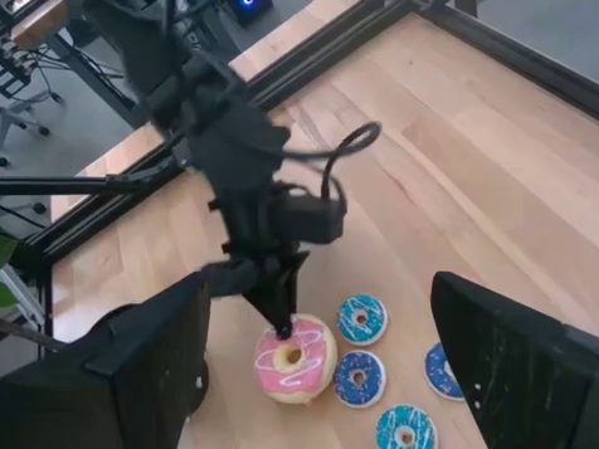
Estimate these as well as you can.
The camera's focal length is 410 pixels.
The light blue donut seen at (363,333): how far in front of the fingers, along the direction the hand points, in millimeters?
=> 230 millimeters.
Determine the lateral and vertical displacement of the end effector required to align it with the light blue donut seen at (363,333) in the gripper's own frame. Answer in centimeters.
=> 5.8 centimeters right; 17.6 centimeters down.
